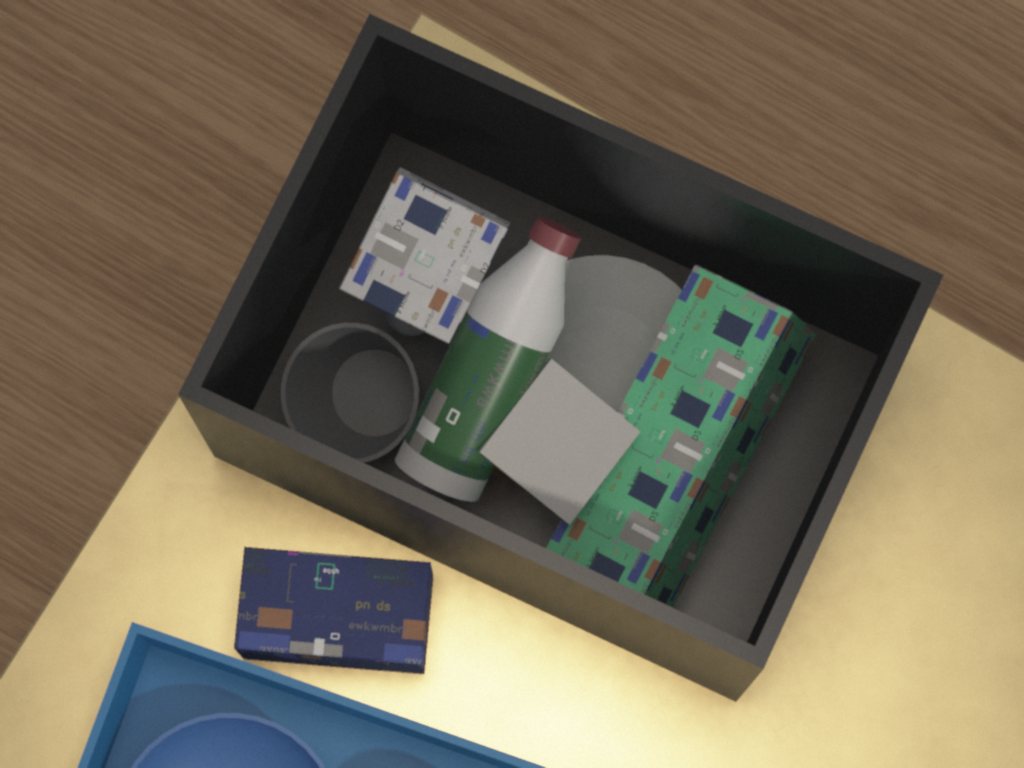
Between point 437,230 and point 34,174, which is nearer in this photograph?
point 437,230

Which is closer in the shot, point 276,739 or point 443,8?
point 276,739

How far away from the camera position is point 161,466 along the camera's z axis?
1.995 m

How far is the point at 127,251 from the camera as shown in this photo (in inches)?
108.75

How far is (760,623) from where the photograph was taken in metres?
1.855

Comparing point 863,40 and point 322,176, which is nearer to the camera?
point 322,176

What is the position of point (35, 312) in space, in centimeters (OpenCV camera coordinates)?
(-43.5, -6.5, 275.1)

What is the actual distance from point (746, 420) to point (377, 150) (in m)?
0.324

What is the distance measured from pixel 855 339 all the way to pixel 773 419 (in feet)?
0.248

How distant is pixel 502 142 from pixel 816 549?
0.353m

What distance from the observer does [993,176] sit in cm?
277.6

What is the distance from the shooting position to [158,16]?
280.5cm

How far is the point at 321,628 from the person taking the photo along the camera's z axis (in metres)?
1.902

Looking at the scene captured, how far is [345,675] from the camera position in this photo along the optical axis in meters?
1.968

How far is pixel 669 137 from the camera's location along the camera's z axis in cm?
278.3

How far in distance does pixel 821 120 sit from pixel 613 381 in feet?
2.856

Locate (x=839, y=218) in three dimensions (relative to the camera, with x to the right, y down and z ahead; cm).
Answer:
(30.1, -15.2, 276.8)

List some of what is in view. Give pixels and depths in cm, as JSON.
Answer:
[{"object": "box", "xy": [334, 610], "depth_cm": 190.4}]
